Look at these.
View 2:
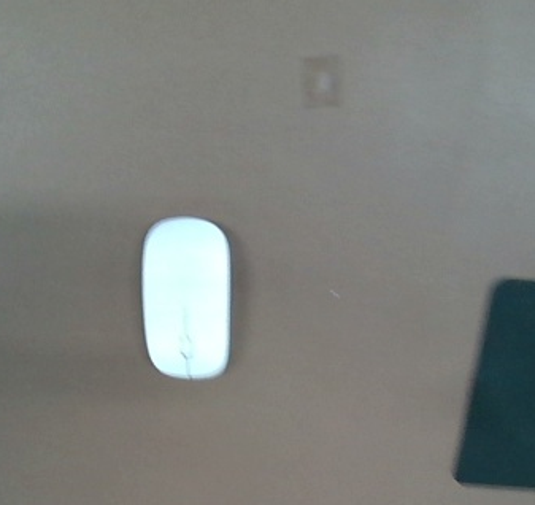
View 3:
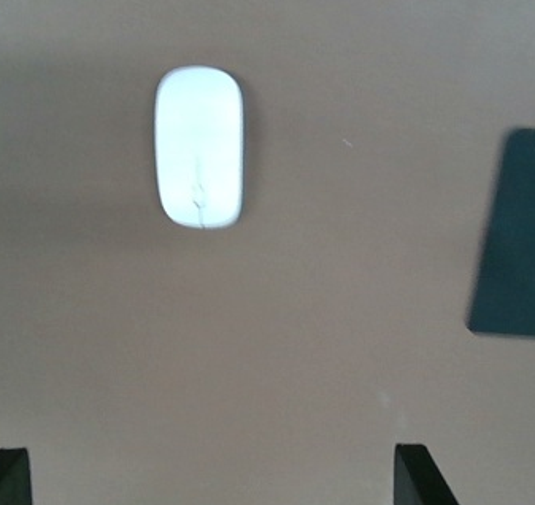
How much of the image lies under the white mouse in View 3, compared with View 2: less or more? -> more
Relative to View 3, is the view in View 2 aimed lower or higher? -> higher
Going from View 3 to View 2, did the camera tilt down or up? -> up
